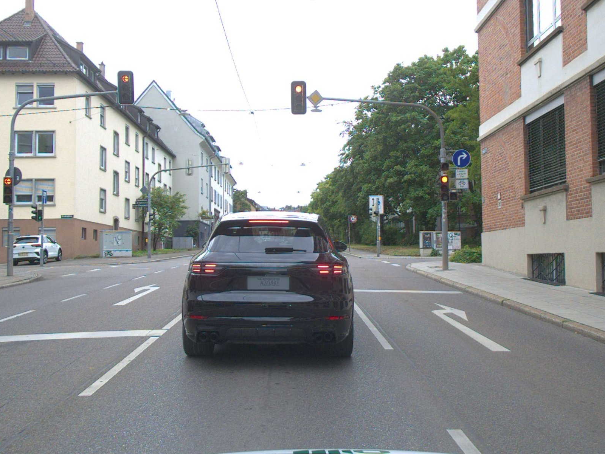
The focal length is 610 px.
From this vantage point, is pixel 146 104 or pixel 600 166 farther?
pixel 146 104

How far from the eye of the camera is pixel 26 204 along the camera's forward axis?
1502 inches

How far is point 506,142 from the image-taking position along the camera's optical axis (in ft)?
61.3

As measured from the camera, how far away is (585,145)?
540 inches

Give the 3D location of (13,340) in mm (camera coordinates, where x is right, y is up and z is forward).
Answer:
(-4063, -1521, 8650)

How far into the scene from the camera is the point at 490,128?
20.1 metres

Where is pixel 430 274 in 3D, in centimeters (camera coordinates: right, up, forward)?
(402, -140, 1909)

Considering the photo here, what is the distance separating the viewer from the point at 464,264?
21922 millimetres

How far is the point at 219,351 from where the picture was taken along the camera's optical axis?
714 centimetres

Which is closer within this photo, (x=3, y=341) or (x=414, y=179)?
(x=3, y=341)

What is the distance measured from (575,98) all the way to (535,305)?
547 centimetres

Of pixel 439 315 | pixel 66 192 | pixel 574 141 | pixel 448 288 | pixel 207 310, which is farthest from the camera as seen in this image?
pixel 66 192

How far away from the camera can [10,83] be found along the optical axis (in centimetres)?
3840

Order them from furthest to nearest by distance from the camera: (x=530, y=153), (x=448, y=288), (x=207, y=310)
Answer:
1. (x=530, y=153)
2. (x=448, y=288)
3. (x=207, y=310)

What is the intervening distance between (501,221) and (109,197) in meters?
33.0

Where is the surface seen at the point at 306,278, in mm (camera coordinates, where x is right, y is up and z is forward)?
(37, -526, 6554)

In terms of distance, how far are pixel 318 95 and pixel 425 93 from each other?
25.4 metres

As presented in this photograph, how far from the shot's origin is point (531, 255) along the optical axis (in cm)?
1697

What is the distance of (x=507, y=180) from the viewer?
61.3 feet

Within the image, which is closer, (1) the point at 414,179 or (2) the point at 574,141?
(2) the point at 574,141

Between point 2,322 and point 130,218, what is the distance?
41186 mm

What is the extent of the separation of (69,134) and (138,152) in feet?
50.4

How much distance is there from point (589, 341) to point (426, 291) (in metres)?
6.55
